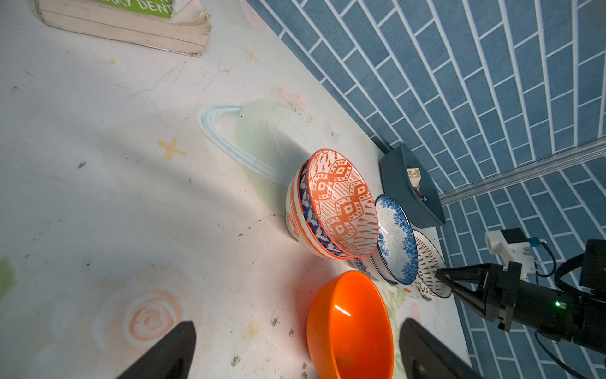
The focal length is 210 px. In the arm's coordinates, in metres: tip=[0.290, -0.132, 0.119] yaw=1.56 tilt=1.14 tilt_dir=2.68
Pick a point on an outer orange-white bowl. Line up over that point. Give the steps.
Outer orange-white bowl: pixel (300, 229)
Spot straight below the gripper: (198, 323)
Offset right in the image: about 0.066 m
Offset up in the image: about 0.077 m
Image right, in the arm's axes = (cos(yaw), sin(yaw)) = (cos(1.56), sin(1.56)) = (0.011, 1.000)
Image up, in the arm's axes = (-sin(yaw), cos(yaw)) = (-1.000, 0.011)
Move = offset right * image right + offset up * image up = 0.066 * (0.011, 1.000) + 0.077 * (-1.000, 0.011) = (-0.076, 0.067) m
Goal = tip + move = (0.290, -0.132) + (-0.076, 0.067) = (0.214, -0.065) m
Distance to move = sqrt((-0.076)^2 + 0.067^2) = 0.101 m
Lined up before the move (within 0.02 m)? 0.101 >= 0.02, so no
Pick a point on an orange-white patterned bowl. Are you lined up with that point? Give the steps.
Orange-white patterned bowl: pixel (339, 192)
Spot straight below the gripper: (198, 323)
Offset right in the image: about 0.136 m
Offset up in the image: about 0.141 m
Image right, in the arm's axes = (cos(yaw), sin(yaw)) = (cos(1.56), sin(1.56)) = (0.011, 1.000)
Image up, in the arm's axes = (-sin(yaw), cos(yaw)) = (-1.000, 0.011)
Move = offset right * image right + offset up * image up = 0.136 * (0.011, 1.000) + 0.141 * (-1.000, 0.011) = (-0.140, 0.138) m
Goal = tip + move = (0.290, -0.132) + (-0.140, 0.138) = (0.150, 0.006) m
Distance to move = sqrt((-0.140)^2 + 0.138^2) = 0.197 m
Lined up (within 0.02 m)? 0.197 >= 0.02, so no
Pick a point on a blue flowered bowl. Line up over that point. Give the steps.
Blue flowered bowl: pixel (396, 245)
Spot straight below the gripper: (198, 323)
Offset right in the image: about 0.253 m
Offset up in the image: about 0.096 m
Image right, in the arm's axes = (cos(yaw), sin(yaw)) = (cos(1.56), sin(1.56)) = (0.011, 1.000)
Image up, in the arm's axes = (-sin(yaw), cos(yaw)) = (-1.000, 0.011)
Move = offset right * image right + offset up * image up = 0.253 * (0.011, 1.000) + 0.096 * (-1.000, 0.011) = (-0.093, 0.254) m
Goal = tip + move = (0.290, -0.132) + (-0.093, 0.254) = (0.197, 0.122) m
Distance to move = sqrt((-0.093)^2 + 0.254^2) = 0.270 m
Lined up before the move (within 0.02 m)? 0.270 >= 0.02, so no
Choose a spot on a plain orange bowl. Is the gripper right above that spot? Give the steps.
Plain orange bowl: pixel (350, 337)
Spot straight below the gripper: (198, 323)
Offset right in the image: about 0.177 m
Offset up in the image: about -0.015 m
Image right, in the arm's axes = (cos(yaw), sin(yaw)) = (cos(1.56), sin(1.56)) = (0.011, 1.000)
Image up, in the arm's axes = (-sin(yaw), cos(yaw)) = (-1.000, 0.011)
Move = offset right * image right + offset up * image up = 0.177 * (0.011, 1.000) + (-0.015) * (-1.000, 0.011) = (0.017, 0.177) m
Goal = tip + move = (0.290, -0.132) + (0.017, 0.177) = (0.307, 0.045) m
Distance to move = sqrt(0.017^2 + 0.177^2) = 0.178 m
Lined up (within 0.02 m)? 0.178 >= 0.02, so no
